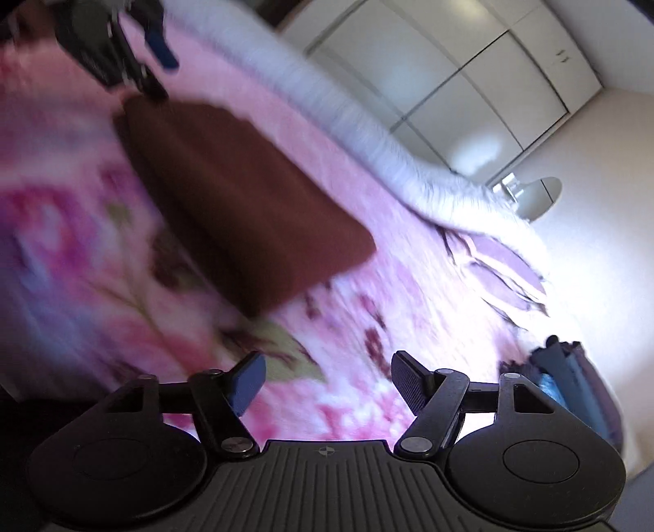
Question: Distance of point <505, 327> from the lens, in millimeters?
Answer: It's 760 millimeters away.

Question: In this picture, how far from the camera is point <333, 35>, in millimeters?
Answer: Maybe 1541 millimeters.

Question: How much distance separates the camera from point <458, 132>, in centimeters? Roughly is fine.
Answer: Roughly 173 centimeters from the viewpoint.

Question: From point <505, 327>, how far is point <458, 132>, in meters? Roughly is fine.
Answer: That's roughly 1.53 meters.

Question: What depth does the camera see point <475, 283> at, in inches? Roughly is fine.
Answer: It's 31 inches away.

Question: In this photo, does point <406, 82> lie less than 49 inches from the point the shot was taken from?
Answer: No

